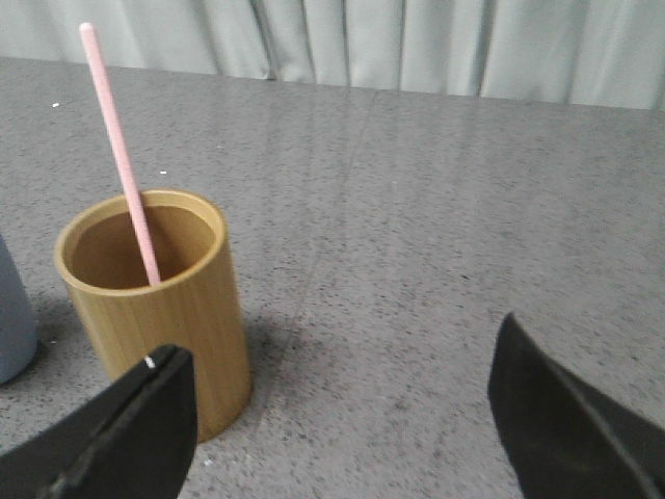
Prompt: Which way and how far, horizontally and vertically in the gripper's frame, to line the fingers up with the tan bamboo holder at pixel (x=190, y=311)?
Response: Shift 7.0 centimetres left and 4.7 centimetres down.

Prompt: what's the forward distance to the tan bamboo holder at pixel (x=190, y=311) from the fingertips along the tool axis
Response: Looks like 11.7 centimetres.

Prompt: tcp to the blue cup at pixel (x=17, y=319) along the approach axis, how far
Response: 18.9 centimetres from the fingertips.

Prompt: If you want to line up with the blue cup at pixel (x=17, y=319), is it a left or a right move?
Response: Left, that's it.

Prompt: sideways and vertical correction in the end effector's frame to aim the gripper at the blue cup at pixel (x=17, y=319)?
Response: It's 20.2 centimetres left and 9.3 centimetres down.

